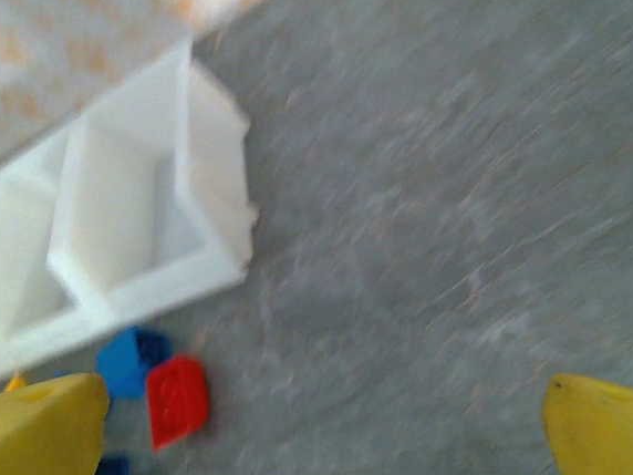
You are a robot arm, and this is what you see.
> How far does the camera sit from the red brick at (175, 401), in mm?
The depth is 274 mm.
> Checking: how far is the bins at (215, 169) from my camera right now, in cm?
The depth is 30.1 cm.
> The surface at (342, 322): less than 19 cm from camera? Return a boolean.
False
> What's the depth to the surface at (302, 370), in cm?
Roughly 26.1 cm from the viewpoint.
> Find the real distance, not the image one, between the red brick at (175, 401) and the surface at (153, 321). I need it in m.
Around 0.087 m, point to point.
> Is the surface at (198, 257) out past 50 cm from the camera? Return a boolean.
False
